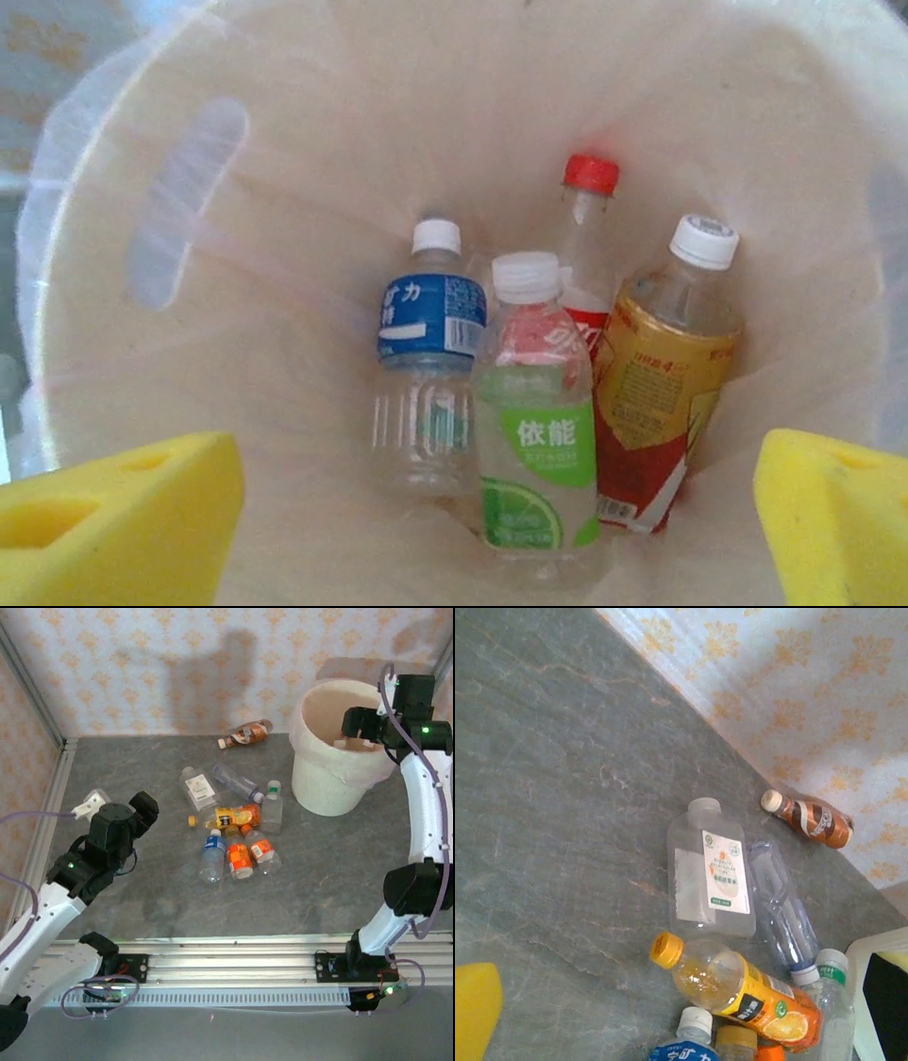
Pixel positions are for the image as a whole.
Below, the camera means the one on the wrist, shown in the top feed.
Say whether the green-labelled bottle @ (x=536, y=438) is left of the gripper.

no

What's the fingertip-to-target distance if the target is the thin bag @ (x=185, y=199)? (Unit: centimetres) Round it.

18 cm

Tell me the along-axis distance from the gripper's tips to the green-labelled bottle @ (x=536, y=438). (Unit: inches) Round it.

5 in

